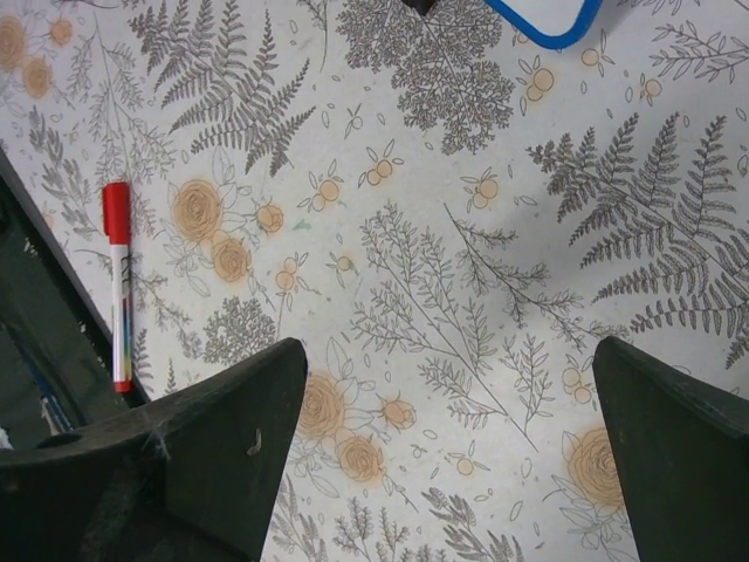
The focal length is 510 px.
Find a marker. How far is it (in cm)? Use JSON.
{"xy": [117, 190], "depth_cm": 33.4}
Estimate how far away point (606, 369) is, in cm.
14.0
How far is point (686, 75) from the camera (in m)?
0.232
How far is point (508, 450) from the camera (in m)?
0.267
